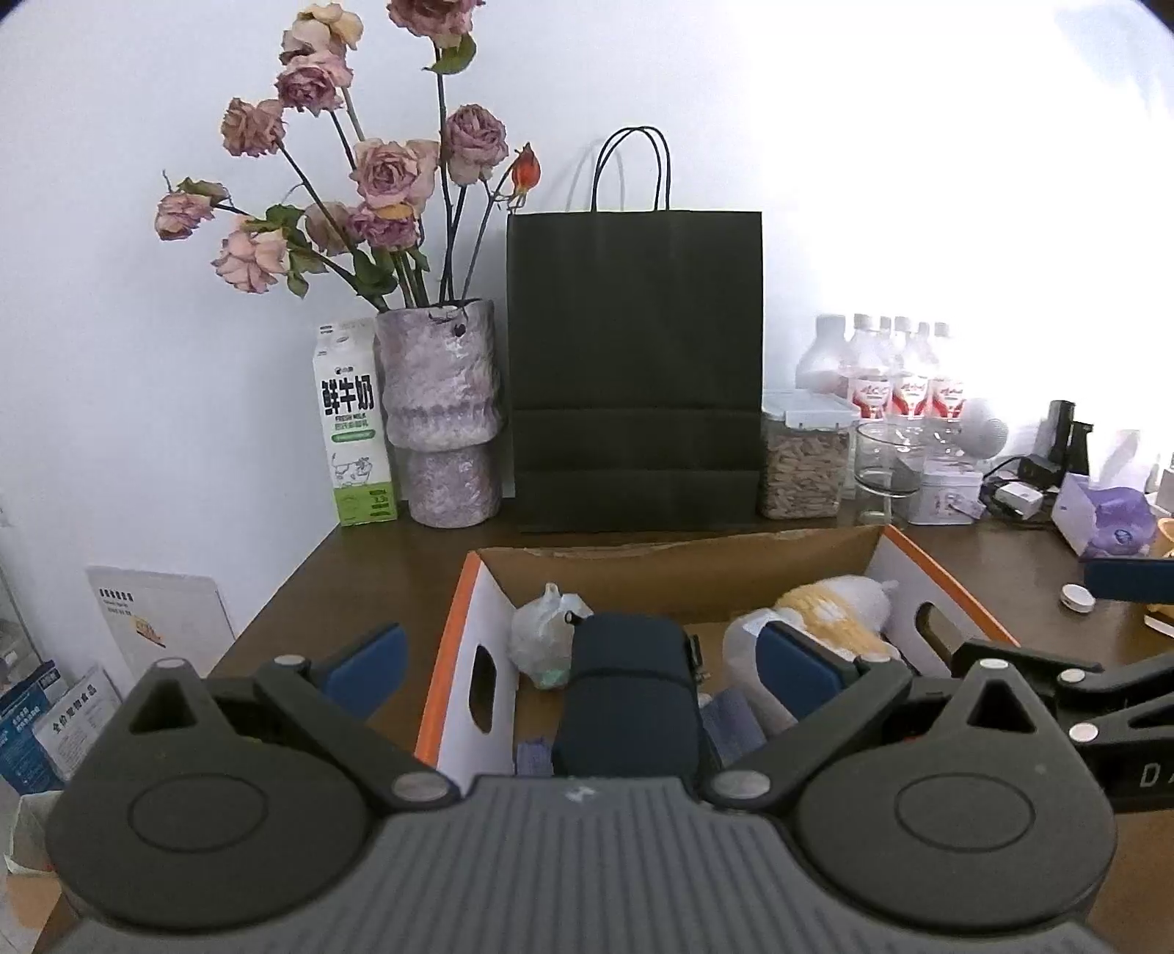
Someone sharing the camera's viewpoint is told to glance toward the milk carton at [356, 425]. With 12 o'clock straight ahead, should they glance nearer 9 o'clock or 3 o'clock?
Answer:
9 o'clock
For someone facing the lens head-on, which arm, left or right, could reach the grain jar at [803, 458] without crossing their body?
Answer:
Left
